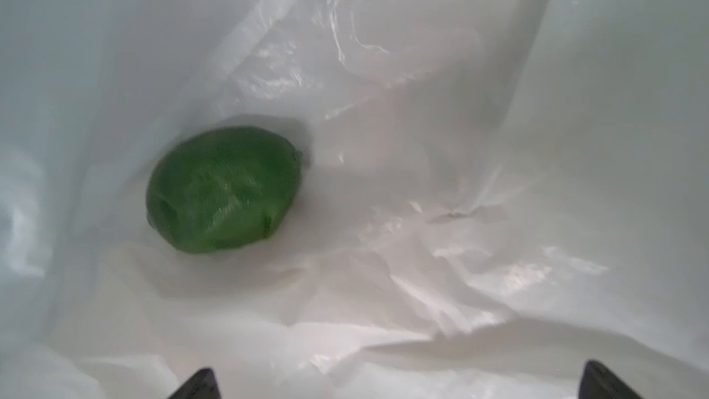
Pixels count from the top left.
**Question:** Coming at the round green fruit seen at (224, 190) from the side nearest the gripper: is that from the left or right in the image?
A. right
B. left
**Answer:** A.

**Question:** Suppose the bag seen at (486, 224) moved straight down the image without any sideways drift. Would it end up in the left half of the frame?
A. yes
B. no
**Answer:** B.

**Question:** If someone said the camera shows the round green fruit seen at (224, 190) on the gripper's left, would you agree or disagree?
A. agree
B. disagree
**Answer:** A.

